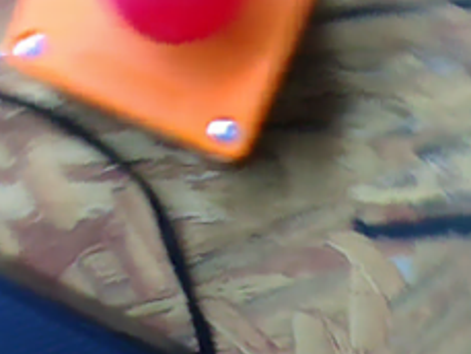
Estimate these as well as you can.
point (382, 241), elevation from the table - 0.000 m.
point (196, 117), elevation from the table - 0.062 m.
